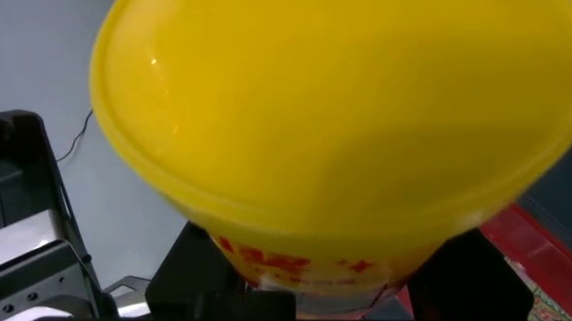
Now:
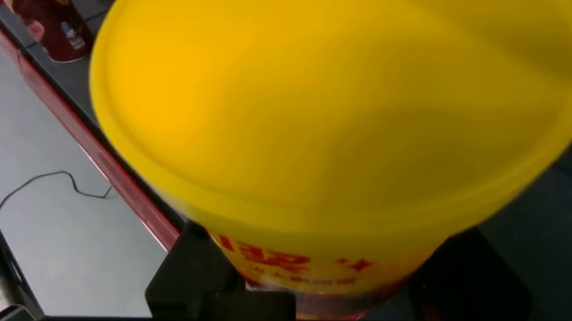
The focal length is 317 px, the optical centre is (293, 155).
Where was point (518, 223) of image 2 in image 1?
out of view
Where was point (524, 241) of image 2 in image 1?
out of view
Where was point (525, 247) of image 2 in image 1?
out of view
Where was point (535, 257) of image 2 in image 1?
out of view
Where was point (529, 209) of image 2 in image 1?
out of view
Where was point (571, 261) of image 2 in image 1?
out of view
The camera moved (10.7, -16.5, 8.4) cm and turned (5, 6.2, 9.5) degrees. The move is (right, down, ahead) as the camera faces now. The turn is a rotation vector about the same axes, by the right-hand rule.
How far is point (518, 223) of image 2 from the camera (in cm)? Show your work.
Same point in image 1: out of view, so can't triangulate
Depth ≈ 25.5 cm
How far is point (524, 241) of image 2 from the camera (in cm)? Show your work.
Same point in image 1: out of view, so can't triangulate
Depth ≈ 24.6 cm
